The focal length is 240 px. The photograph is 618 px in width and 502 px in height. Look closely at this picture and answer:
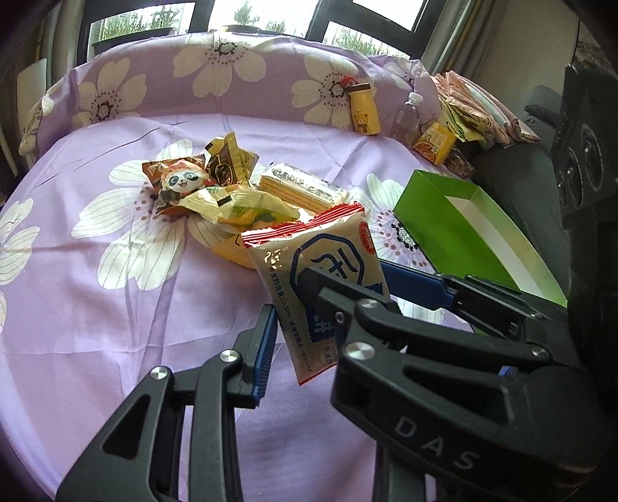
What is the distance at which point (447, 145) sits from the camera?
1.765 ft

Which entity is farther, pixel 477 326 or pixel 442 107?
pixel 442 107

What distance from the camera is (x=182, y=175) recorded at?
204 mm

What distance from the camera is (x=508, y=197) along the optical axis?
582mm

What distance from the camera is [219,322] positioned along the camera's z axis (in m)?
0.155

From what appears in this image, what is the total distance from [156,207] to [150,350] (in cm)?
15.4

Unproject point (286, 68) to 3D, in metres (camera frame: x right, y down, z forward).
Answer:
(-0.055, -0.436, 0.433)

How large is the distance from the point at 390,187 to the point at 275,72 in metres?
0.387

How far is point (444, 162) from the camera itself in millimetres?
626

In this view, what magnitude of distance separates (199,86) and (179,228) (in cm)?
41.5

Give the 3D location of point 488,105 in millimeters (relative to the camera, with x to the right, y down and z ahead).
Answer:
(618, -511, 523)

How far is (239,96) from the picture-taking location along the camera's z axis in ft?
1.426

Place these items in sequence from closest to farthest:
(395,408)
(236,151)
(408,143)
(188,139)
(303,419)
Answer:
1. (395,408)
2. (303,419)
3. (236,151)
4. (188,139)
5. (408,143)

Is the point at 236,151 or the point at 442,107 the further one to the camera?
the point at 442,107

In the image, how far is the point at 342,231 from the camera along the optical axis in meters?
0.120

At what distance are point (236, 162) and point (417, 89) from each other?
0.609m

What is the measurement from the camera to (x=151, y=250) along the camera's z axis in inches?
6.90
